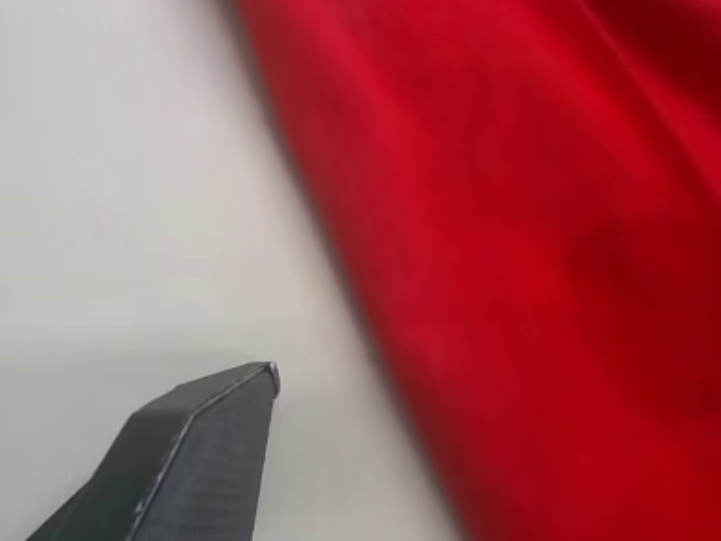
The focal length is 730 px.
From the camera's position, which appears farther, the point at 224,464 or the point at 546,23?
the point at 546,23

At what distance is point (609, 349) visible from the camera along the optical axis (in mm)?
121

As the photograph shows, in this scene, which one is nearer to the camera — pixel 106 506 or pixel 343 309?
pixel 106 506

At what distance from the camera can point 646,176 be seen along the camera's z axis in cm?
14.1

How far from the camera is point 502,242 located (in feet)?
0.411

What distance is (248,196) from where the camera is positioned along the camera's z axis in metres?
0.126

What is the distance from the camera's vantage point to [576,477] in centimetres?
10.5

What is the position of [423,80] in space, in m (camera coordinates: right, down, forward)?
(0.012, -0.035, 0.139)

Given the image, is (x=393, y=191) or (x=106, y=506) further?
(x=393, y=191)

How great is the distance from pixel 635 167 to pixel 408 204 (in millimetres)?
51

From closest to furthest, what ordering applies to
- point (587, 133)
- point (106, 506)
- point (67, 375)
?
1. point (106, 506)
2. point (67, 375)
3. point (587, 133)

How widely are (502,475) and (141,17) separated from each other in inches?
3.93

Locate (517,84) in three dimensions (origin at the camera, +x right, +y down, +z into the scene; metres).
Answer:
(0.031, -0.037, 0.144)

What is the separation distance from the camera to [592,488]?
0.343 feet

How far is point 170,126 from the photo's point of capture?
0.127 metres

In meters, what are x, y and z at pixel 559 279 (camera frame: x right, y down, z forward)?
(0.035, 0.002, 0.125)

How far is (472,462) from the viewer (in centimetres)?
10.5

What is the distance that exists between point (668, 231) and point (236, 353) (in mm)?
84

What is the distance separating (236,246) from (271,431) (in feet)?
0.102

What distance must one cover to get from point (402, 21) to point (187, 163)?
51 mm

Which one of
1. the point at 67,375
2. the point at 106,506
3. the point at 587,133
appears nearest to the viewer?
the point at 106,506

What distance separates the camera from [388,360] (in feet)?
0.371

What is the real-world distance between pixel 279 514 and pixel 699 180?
0.351 feet
